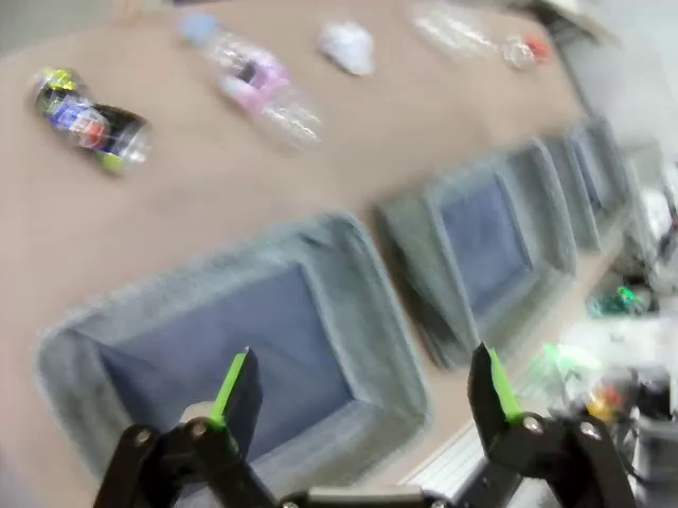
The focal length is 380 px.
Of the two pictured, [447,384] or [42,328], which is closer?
[42,328]

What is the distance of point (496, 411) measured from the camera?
0.337ft

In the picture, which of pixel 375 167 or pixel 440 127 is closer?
pixel 375 167

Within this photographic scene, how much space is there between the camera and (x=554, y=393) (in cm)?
80.7

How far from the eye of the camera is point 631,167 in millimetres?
1365

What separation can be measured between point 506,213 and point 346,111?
0.946 feet

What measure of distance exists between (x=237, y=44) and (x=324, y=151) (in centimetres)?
14.8

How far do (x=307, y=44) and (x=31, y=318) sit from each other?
41.2 centimetres

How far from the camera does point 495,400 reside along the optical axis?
0.348 feet

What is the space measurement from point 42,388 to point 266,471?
0.730 ft

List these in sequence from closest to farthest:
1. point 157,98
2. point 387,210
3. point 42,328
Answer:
point 42,328 < point 157,98 < point 387,210

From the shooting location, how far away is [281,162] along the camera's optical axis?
1.248 ft

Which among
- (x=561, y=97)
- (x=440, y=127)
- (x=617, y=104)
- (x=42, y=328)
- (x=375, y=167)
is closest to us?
(x=42, y=328)

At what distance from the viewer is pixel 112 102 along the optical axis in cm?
29.8

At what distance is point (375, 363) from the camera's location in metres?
0.384

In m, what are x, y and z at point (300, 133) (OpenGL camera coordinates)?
(-0.045, 0.134, -0.392)

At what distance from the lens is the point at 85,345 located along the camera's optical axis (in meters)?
0.259

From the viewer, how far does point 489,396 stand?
111 mm

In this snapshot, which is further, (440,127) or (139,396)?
(440,127)

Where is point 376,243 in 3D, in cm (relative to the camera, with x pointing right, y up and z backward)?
(3.7, 1.8, -42.4)

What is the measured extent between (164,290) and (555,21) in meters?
3.159

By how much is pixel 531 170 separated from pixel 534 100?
0.823 ft

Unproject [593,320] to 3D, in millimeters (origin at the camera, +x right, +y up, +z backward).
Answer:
(605, -145, -787)
